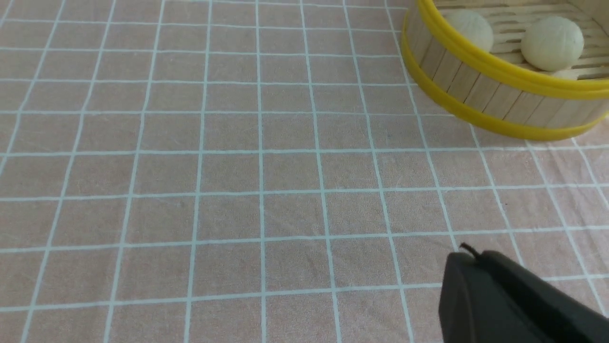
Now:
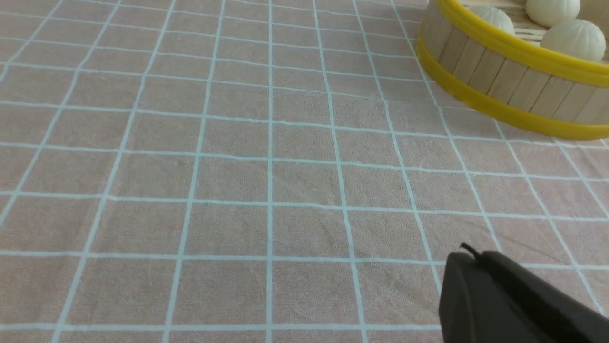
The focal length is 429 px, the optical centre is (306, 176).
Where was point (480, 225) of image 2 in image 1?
[446, 244]
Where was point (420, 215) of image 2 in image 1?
[394, 239]
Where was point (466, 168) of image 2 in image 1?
[439, 185]
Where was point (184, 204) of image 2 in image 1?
[189, 246]
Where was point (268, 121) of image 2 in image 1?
[258, 151]
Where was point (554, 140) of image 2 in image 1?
[527, 143]
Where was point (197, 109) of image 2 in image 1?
[194, 145]
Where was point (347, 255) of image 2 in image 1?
[329, 285]
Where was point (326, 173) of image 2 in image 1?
[311, 203]
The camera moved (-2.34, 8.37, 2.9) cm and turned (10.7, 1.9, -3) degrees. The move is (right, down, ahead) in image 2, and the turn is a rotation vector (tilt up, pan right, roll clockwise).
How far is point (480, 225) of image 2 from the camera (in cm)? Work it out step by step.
Same point in image 1: (446, 244)
Lens distortion: small
With the camera's turn undone = (446, 244) rotated by (-10.7, -1.9, 3) degrees = (431, 336)
Shift in y = 336 - 225 = 111 px
Pixels from centre = 336 - 176 = 160 px
Depth = (focal length * move down - pixels from centre * move ahead) / shift = (429 * 8.37 - 160 * 2.9) / 111 = (3590.73 - 464) / 111 = 3126.73 / 111 = 28.2 cm
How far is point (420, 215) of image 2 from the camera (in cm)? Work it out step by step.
Same point in image 1: (394, 239)
Lens distortion: small
With the camera's turn undone = (394, 239) rotated by (-10.7, -1.9, 3) degrees = (377, 328)
Shift in y = 328 - 215 = 113 px
Pixels from centre = 328 - 176 = 152 px
Depth = (focal length * move down - pixels from centre * move ahead) / shift = (429 * 8.37 - 152 * 2.9) / 113 = (3590.73 - 440.8) / 113 = 3149.93 / 113 = 27.9 cm
